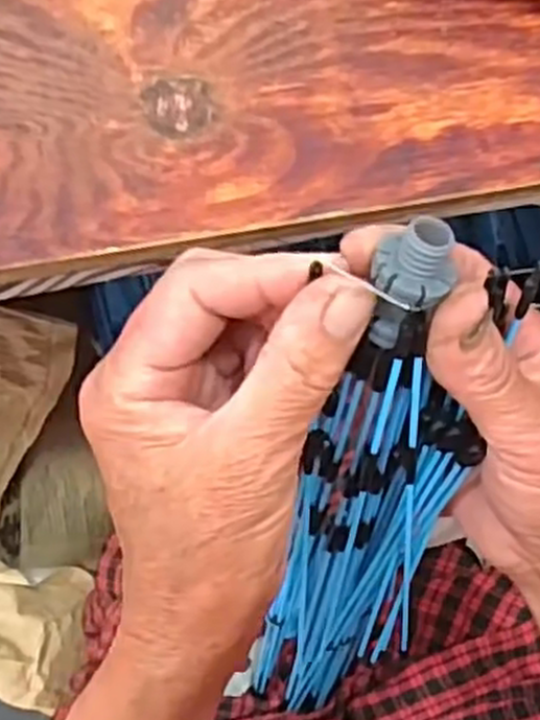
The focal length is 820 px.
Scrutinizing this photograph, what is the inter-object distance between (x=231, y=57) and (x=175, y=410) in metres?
0.20

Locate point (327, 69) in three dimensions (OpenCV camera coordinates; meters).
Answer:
(0.027, -0.122, 0.379)

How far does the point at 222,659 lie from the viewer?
25.6 centimetres

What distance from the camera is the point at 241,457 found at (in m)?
0.24

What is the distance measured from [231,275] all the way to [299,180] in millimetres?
134

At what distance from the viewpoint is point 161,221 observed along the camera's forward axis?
14.42 inches

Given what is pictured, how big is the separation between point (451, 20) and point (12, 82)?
0.19 meters

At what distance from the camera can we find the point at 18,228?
1.218 feet

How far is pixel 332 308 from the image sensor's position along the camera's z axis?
23.4 centimetres

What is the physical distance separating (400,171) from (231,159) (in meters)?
0.07

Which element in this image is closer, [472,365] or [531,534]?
[472,365]

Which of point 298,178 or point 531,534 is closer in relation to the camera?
point 531,534

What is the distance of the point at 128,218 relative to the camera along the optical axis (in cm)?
36.8

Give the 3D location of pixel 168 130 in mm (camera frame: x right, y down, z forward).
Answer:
(-40, -94, 377)

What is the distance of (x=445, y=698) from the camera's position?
1.468ft

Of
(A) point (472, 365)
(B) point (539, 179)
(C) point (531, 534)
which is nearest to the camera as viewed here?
(A) point (472, 365)

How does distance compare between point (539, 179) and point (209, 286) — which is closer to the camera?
point (209, 286)

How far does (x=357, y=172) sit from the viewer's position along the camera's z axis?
363 mm

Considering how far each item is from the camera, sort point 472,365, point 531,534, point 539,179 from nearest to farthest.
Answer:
point 472,365 → point 531,534 → point 539,179

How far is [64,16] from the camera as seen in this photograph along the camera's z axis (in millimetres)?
397

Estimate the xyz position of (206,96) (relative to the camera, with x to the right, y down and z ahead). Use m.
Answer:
(-0.024, -0.109, 0.380)

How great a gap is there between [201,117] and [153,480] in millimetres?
190

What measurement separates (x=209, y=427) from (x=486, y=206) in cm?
18.2
